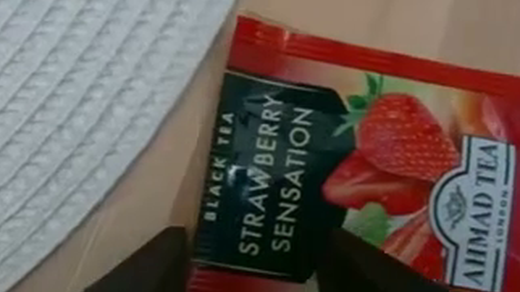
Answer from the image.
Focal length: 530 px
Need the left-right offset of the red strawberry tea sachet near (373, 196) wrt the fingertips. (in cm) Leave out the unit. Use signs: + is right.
2.5
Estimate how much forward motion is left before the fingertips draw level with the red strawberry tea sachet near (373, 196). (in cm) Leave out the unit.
0.5
